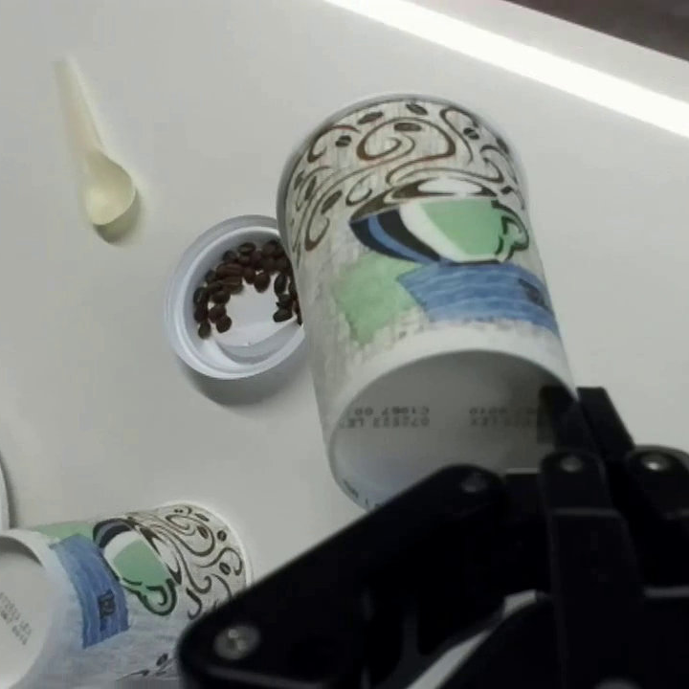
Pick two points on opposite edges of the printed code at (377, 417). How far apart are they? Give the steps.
Real size ≈ 2.0 cm
Edges: (344, 419), (428, 415)
Apparent size = √((428 - 344)² + (419 - 415)²) = 84 px
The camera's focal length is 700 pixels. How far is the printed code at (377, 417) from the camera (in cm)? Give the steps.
Distance = focal length · real size / apparent size = 700 · 2.0 / 84 = 16.7 cm
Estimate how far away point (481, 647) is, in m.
0.089
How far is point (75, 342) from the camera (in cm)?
42.5
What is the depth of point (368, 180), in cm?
19.4
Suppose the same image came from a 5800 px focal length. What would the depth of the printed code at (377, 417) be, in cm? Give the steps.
Distance = focal length · real size / apparent size = 5800 · 2.0 / 84 = 138.1 cm
